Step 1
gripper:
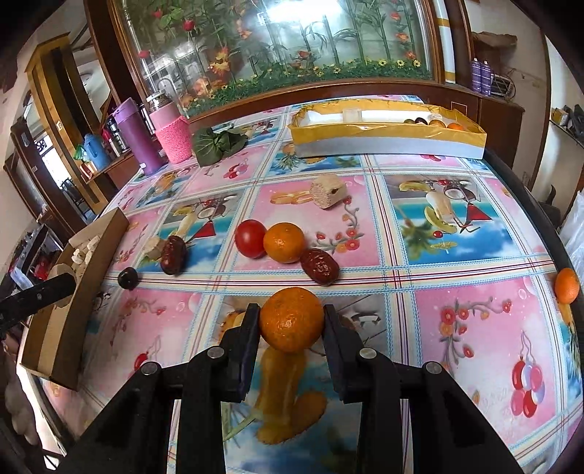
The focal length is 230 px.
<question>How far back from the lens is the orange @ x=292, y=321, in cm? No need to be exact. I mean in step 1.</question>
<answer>11 cm</answer>
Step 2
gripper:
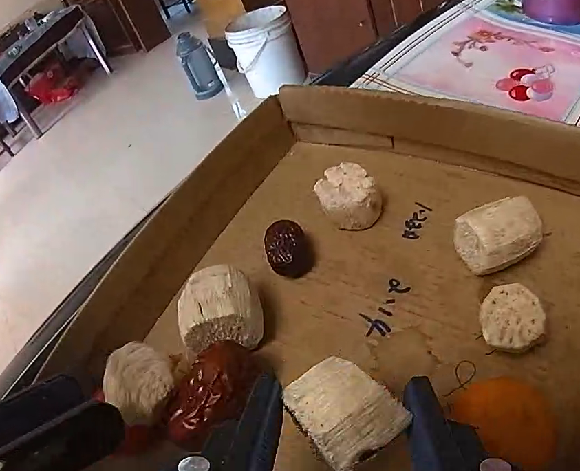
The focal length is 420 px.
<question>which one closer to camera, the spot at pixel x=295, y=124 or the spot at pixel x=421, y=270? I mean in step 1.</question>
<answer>The spot at pixel x=421, y=270</answer>
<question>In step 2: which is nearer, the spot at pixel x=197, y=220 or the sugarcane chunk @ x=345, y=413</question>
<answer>The sugarcane chunk @ x=345, y=413</answer>
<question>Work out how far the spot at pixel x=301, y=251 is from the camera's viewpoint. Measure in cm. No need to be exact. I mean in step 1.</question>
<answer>17 cm</answer>
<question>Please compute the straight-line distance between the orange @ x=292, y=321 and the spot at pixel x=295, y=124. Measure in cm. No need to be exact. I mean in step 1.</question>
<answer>30 cm</answer>
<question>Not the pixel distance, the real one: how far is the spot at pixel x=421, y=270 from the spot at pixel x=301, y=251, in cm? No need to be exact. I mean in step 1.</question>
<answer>9 cm</answer>
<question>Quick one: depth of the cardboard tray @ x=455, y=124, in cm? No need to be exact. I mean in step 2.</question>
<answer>19 cm</answer>
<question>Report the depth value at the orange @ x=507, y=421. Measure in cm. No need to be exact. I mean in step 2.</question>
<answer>10 cm</answer>
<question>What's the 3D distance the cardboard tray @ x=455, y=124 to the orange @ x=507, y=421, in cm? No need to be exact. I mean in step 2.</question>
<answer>14 cm</answer>
